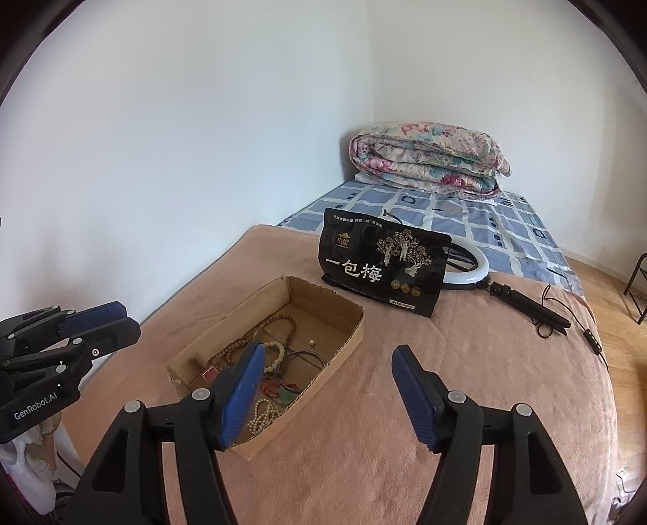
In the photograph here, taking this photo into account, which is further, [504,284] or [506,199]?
[506,199]

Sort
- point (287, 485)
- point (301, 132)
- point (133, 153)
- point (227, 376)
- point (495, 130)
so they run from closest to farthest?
point (227, 376), point (287, 485), point (133, 153), point (301, 132), point (495, 130)

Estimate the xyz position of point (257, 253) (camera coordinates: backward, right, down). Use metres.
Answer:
(-0.610, -0.172, -0.069)

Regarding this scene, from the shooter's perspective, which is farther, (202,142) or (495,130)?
(495,130)

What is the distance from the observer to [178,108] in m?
0.37

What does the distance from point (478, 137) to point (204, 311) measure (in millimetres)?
1152

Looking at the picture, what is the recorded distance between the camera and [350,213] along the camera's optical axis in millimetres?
429

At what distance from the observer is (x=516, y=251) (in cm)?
60.3

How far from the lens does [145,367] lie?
0.34 metres

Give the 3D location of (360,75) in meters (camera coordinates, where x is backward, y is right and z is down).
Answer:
(-1.026, 0.196, -1.149)

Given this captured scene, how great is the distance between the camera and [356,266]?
0.45 metres

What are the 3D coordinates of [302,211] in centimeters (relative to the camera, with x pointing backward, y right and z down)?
(-87.9, -8.3, -25.3)

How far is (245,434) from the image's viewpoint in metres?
0.26

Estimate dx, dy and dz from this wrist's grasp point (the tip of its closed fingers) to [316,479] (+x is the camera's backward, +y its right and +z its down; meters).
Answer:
(-0.089, -0.011, 0.191)

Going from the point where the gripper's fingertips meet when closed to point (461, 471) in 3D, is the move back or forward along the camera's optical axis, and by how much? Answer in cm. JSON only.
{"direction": "back", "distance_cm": 8.6}

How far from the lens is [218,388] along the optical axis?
81 millimetres

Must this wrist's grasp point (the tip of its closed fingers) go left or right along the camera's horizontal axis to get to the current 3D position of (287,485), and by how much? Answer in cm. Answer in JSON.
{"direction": "left", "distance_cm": 4.5}

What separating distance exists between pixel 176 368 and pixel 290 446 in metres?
0.19

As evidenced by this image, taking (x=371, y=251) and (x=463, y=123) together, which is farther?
(x=463, y=123)

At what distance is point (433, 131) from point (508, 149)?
665 mm

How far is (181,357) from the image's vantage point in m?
0.30

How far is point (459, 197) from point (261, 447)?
1.15 m

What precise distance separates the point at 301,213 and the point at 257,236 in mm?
252

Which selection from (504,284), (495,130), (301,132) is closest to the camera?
(504,284)

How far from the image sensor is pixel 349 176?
1224 millimetres

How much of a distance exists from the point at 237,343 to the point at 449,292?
40.8 centimetres

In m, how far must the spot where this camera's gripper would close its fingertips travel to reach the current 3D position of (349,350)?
0.23
